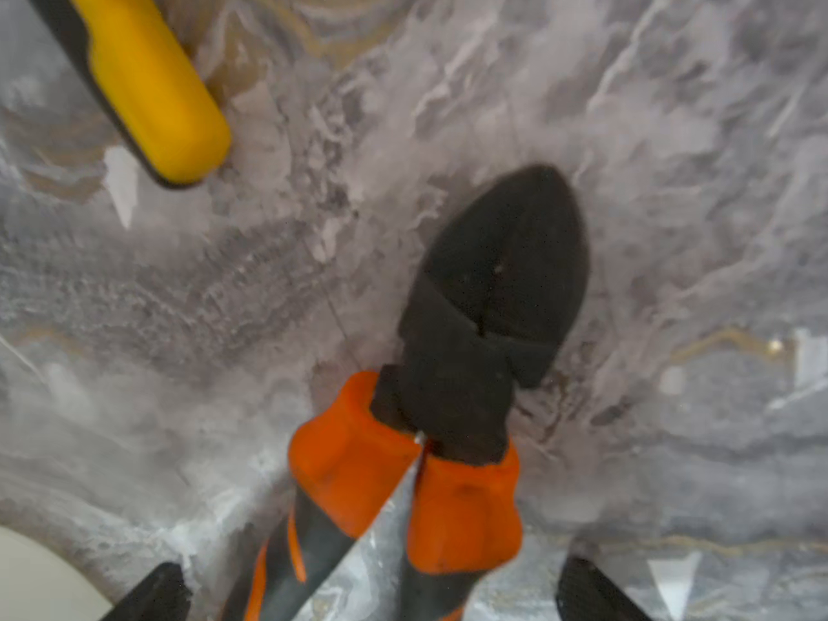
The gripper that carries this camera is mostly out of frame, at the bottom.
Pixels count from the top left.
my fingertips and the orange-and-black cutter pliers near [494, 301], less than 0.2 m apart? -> yes
